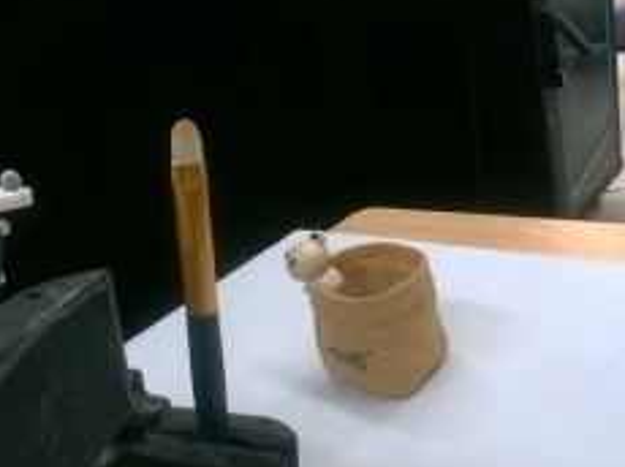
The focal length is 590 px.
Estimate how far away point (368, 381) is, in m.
0.366
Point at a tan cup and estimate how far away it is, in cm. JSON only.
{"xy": [379, 335], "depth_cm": 34.5}
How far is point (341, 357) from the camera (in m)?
0.367
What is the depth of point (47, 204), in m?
1.076
